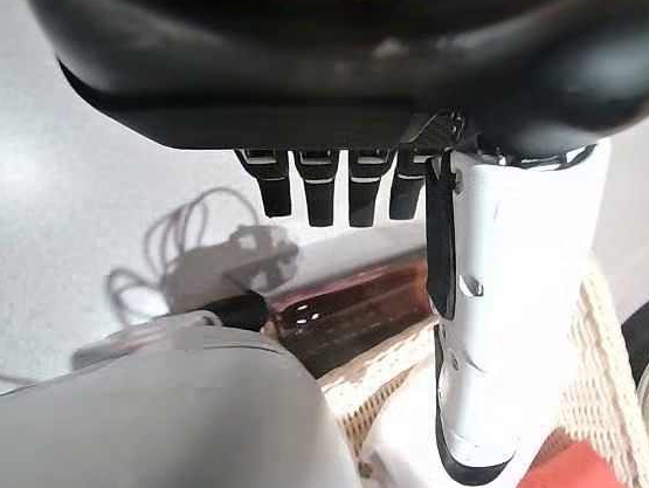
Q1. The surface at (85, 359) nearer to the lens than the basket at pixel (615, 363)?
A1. No.

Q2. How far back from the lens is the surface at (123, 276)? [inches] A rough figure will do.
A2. Approximately 22 in.

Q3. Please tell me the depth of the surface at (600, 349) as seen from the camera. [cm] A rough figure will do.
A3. 33 cm, roughly.

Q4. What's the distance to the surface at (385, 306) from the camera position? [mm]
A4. Roughly 302 mm from the viewpoint.

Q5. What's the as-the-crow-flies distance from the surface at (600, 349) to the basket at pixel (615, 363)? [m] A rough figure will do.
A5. Just about 0.02 m.

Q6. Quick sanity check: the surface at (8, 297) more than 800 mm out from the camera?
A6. No.

